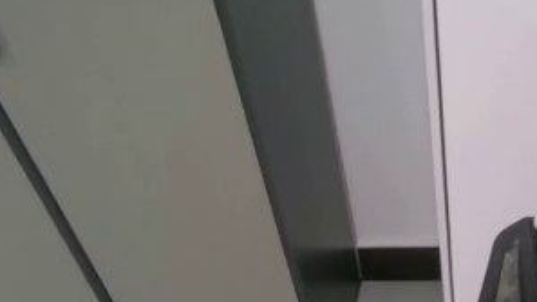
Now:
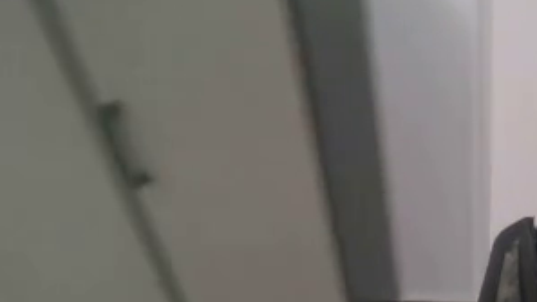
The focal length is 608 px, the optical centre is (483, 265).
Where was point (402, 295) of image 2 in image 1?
[358, 242]
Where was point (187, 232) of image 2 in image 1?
[62, 126]
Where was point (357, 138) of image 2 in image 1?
[281, 14]
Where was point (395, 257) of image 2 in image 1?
[347, 193]
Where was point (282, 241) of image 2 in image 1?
[186, 133]
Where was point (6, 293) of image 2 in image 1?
out of view
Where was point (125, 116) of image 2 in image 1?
out of view
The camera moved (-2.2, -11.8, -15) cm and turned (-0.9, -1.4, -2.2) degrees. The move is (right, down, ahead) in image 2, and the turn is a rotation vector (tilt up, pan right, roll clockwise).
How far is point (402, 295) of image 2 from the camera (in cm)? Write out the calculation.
In image 1: (358, 242)
Lens distortion: small
With the camera's turn undone = (358, 242) rotated by (0.9, 1.4, 2.2) degrees = (374, 228)
Shift in y = 228 - 295 = -67 px
Pixels from centre = 228 - 265 = -37 px
Depth = (focal length × move down - pixels from centre × move ahead) / shift = (608 × (-11.8) - (-37) × (-15)) / (-67) = (-7174.4 - 555) / (-67) = -7729.4 / (-67) = 115.4 cm
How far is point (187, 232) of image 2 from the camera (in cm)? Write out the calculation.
In image 1: (62, 126)
Lens distortion: small
With the camera's turn undone = (62, 126) rotated by (0.9, 1.4, 2.2) degrees = (88, 103)
Shift in y = 103 - 232 = -129 px
Pixels from centre = 103 - 265 = -162 px
Depth = (focal length × move down - pixels from centre × move ahead) / shift = (608 × (-11.8) - (-162) × (-15)) / (-129) = (-7174.4 - 2430) / (-129) = -9604.4 / (-129) = 74.5 cm
